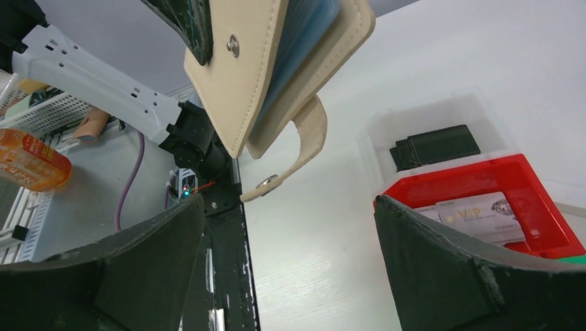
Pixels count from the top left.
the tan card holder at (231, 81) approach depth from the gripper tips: 0.032 m.
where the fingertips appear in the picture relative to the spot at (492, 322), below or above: Above.
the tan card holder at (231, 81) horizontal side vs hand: Left.
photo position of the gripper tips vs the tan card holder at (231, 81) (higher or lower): Lower.
